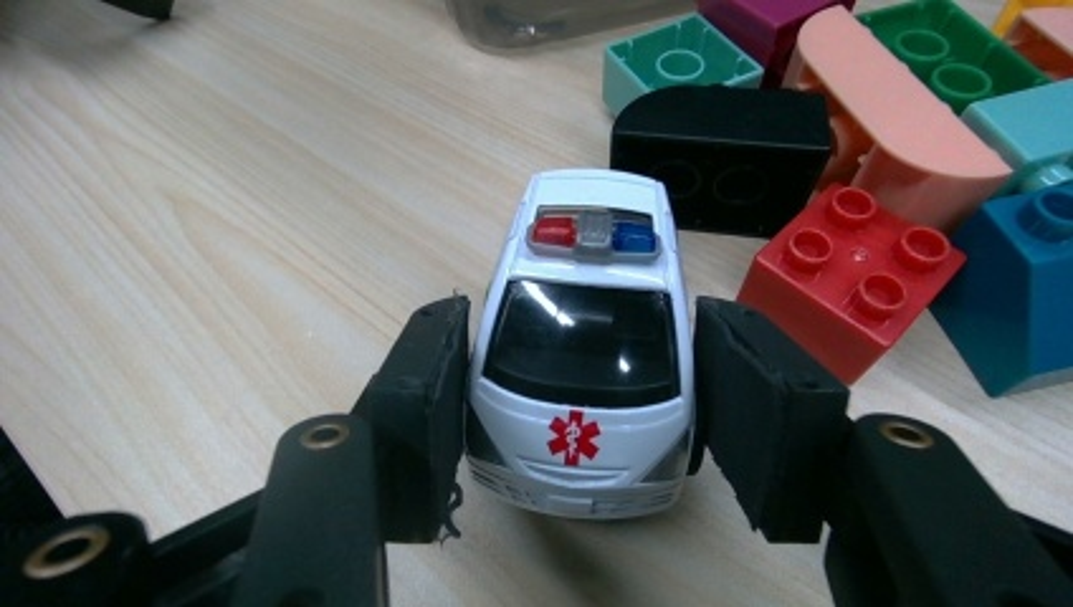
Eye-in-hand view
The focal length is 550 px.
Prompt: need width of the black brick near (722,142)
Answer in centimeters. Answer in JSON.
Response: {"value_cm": 4.7}

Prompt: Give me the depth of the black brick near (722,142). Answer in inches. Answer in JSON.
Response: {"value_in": 4.8}

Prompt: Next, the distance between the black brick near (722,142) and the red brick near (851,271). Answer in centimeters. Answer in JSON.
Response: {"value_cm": 3.9}

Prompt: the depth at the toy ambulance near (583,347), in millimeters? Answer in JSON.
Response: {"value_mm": 82}

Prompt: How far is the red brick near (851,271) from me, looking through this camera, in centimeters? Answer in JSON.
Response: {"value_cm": 11.5}

